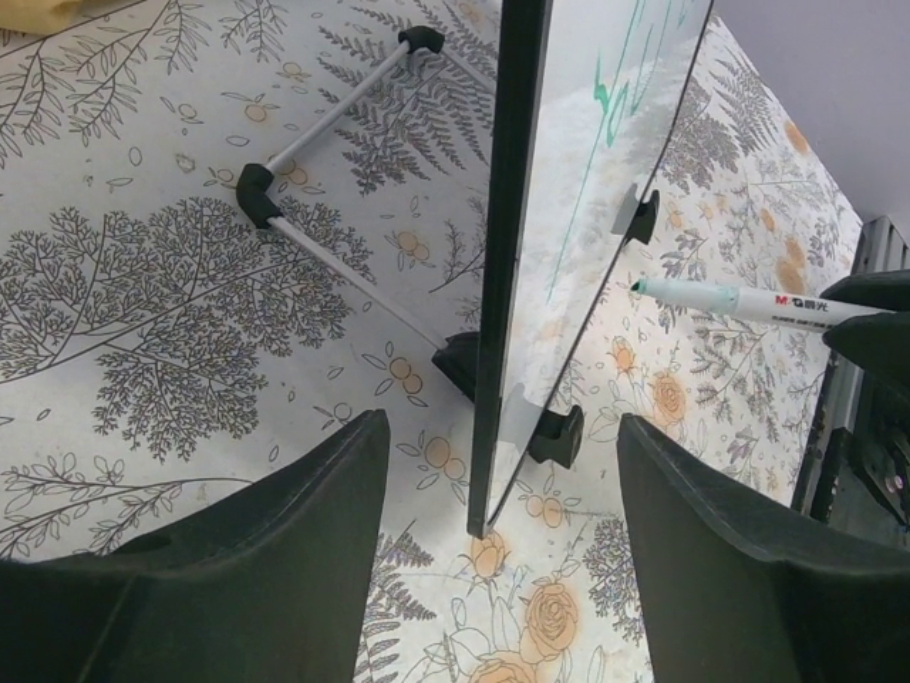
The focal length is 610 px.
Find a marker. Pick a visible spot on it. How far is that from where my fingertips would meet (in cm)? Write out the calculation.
Where the fingertips would meet: pixel (505, 425), depth ≈ 14.9 cm
Marker: pixel (811, 313), depth ≈ 17.8 cm
Forward = object depth − fingertip depth = 17.8 − 14.9 = 2.9 cm
Right of the fingertips ≈ 8.9 cm
Down from the fingertips ≈ -2.9 cm
Distance = √(forward² + right² + down²) = √(2.9² + 8.9² + (-2.9)²) = 9.8 cm
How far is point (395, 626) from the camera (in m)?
0.208
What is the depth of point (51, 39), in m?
0.208
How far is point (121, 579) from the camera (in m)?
0.046
